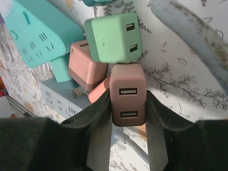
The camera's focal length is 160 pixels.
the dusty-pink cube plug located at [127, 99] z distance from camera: 11 cm
